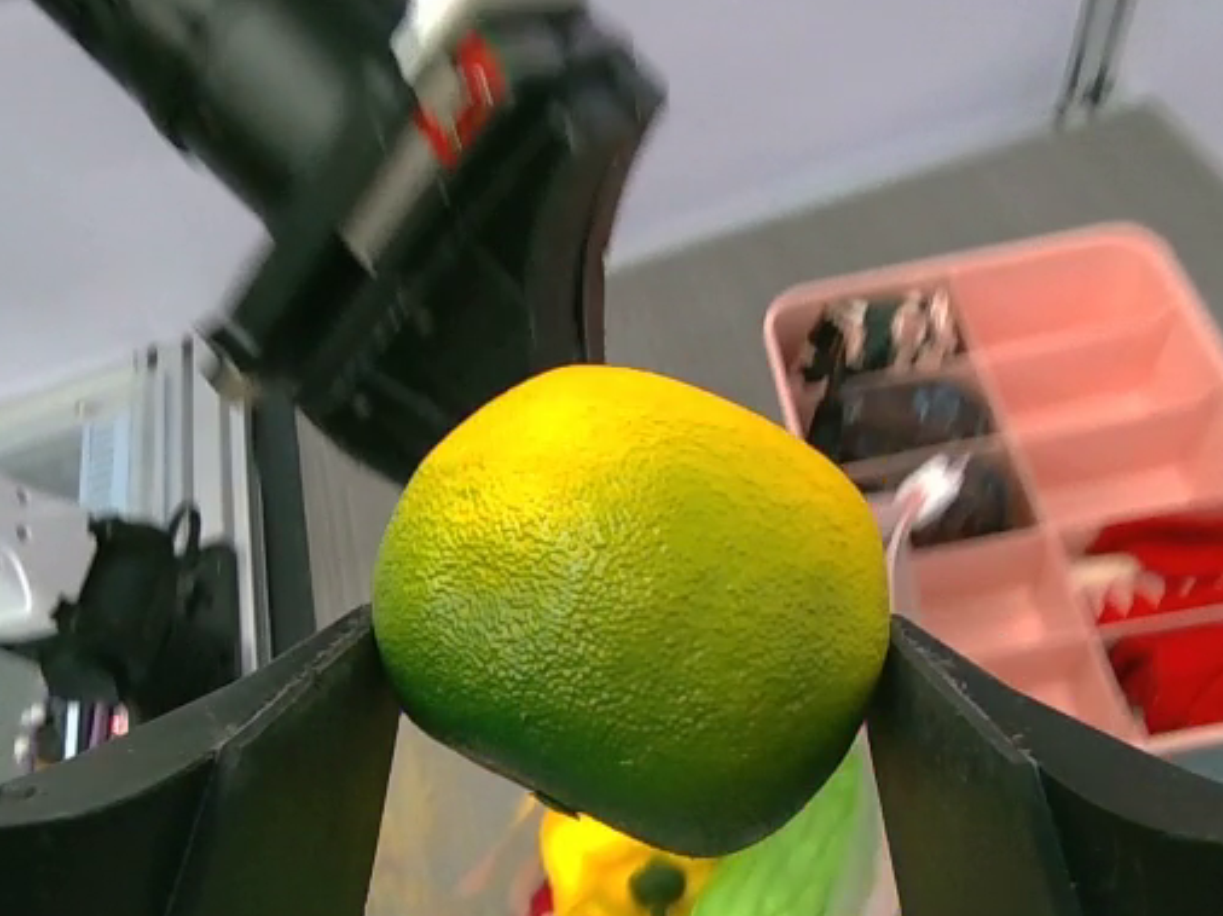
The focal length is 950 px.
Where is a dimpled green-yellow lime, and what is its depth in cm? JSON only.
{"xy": [634, 603], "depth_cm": 10.9}
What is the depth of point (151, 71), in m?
0.182
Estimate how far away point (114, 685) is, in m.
0.493
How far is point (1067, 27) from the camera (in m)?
0.745
